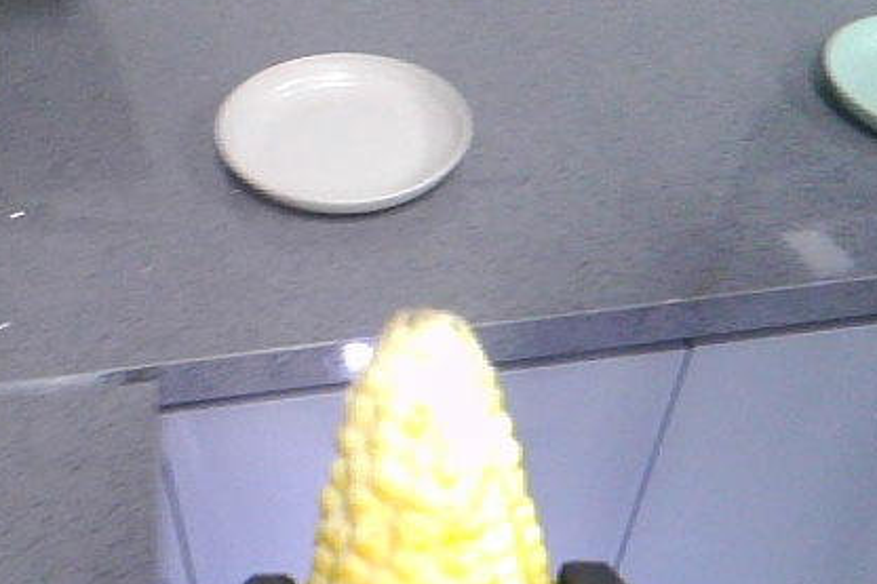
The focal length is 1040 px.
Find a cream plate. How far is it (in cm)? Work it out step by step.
Pixel: (334, 131)
Edge pixels: (216, 133), (471, 133)
Size in pixels = 471 - 216 = 255 px
Real size ≈ 20.1 cm
Depth = focal length · real size / size in pixels = 1040 · 20.1 / 255 = 82.0 cm
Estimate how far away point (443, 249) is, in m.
0.77
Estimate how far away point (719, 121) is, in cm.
89.1
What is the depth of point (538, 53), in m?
0.95
